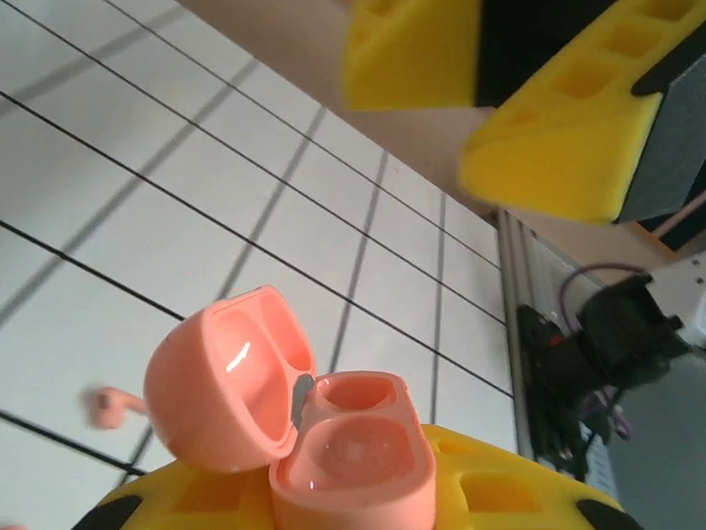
The camera's distance to the surface at (261, 19) comes out to 62.7 centimeters.
In the comparison between the surface at (200, 143) and the charging case at (353, 456), the closer to the camera is the charging case at (353, 456).
The distance from the camera to the surface at (120, 159) is 37.1 centimeters.
The camera is separated from the surface at (226, 41) by 57.4 centimeters.
